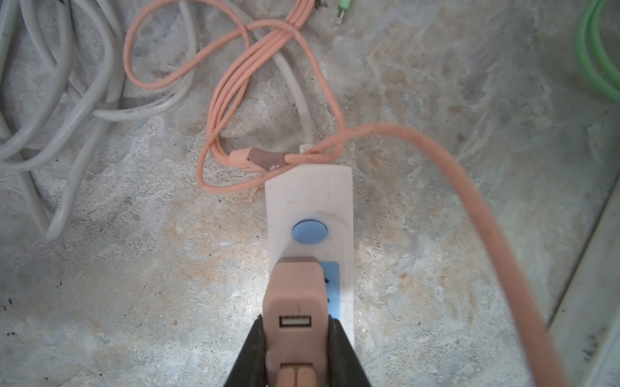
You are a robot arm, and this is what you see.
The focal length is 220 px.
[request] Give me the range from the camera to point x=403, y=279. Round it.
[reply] That's 6 inches.
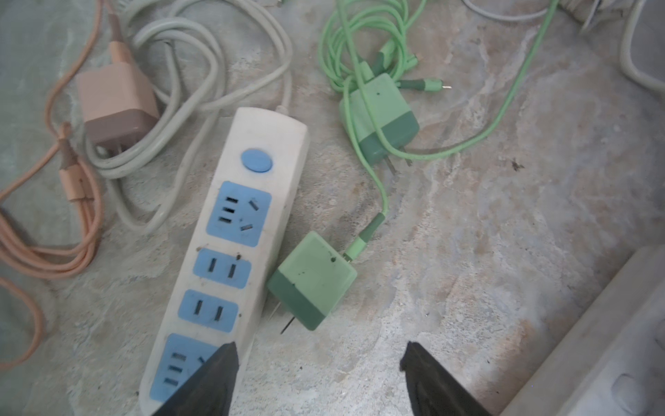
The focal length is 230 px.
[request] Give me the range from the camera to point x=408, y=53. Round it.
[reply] That's 8 inches.
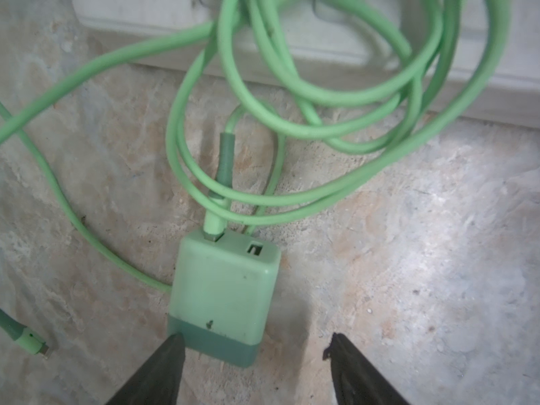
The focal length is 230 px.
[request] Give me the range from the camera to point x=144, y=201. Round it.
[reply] That's 5 inches.
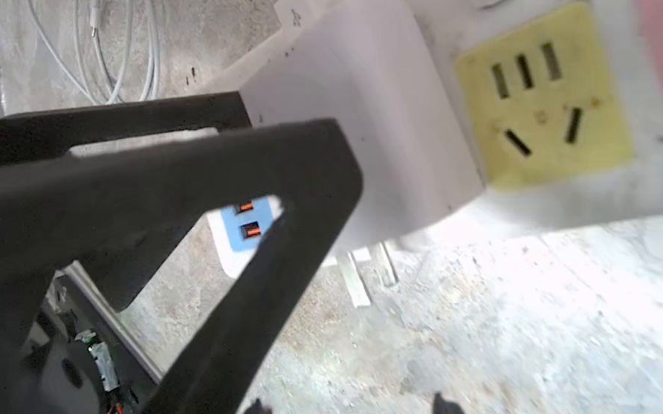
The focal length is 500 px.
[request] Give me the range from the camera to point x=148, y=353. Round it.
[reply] That's 16 inches.
